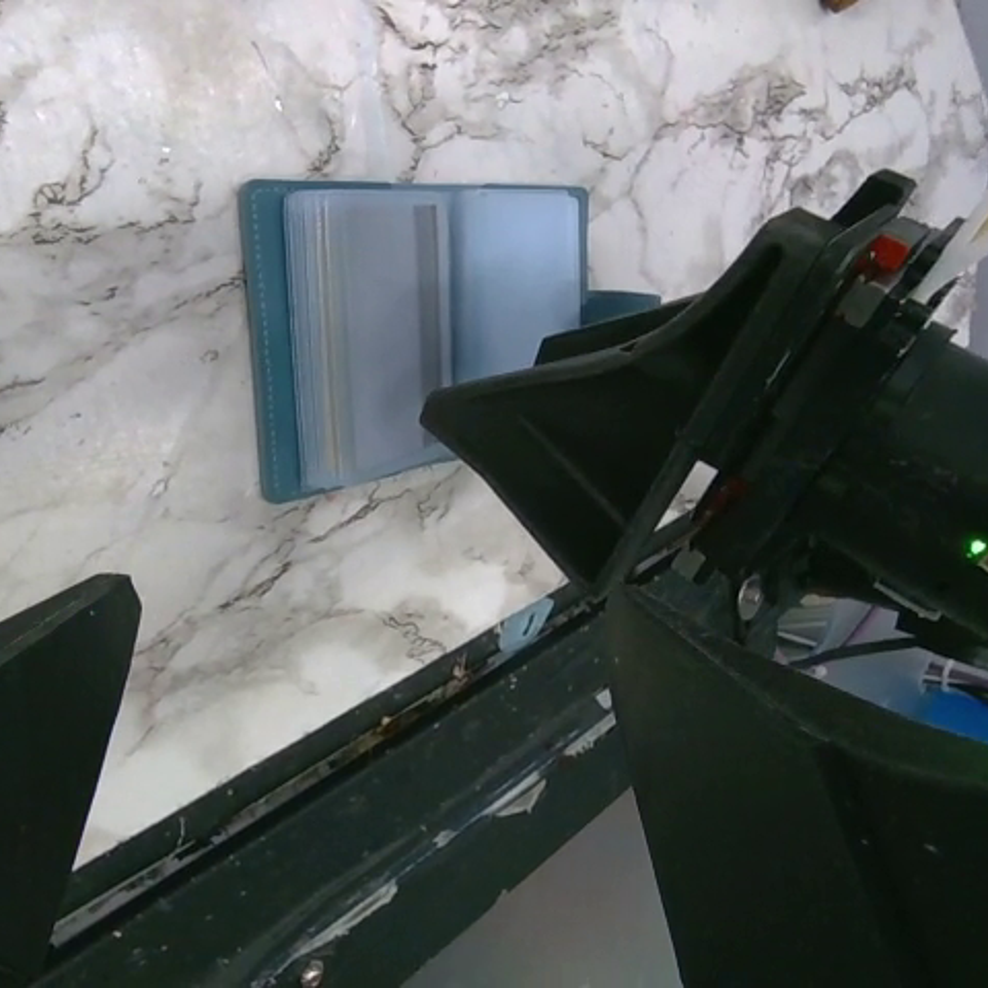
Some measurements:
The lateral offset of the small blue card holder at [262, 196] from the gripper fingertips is 34 mm to the left.
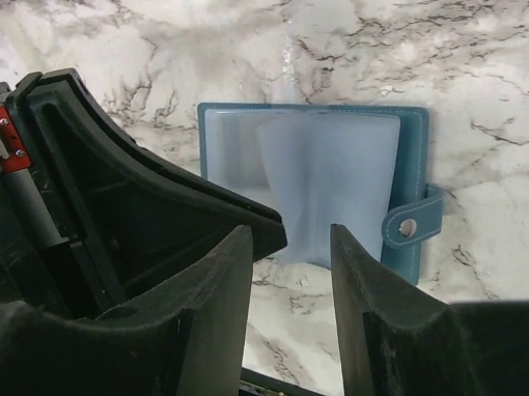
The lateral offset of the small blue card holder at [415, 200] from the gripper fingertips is 66 mm to the right.
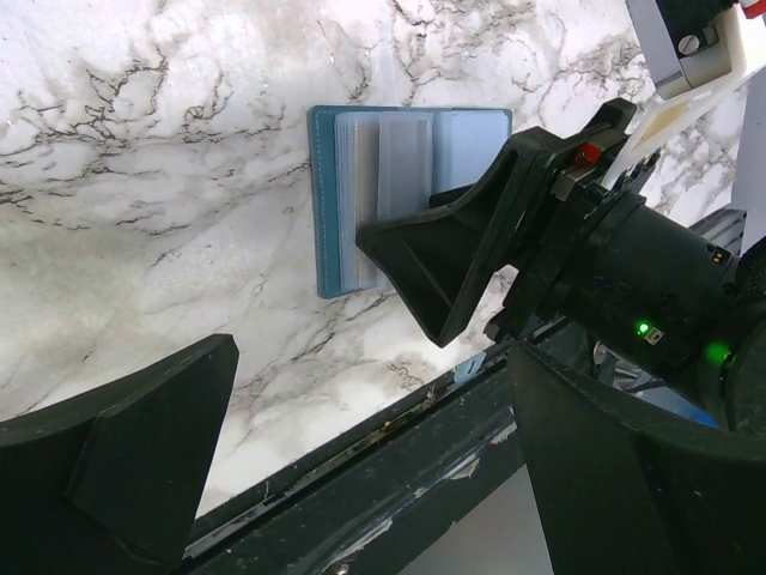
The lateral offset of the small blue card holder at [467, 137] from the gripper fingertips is 57 mm to the right.
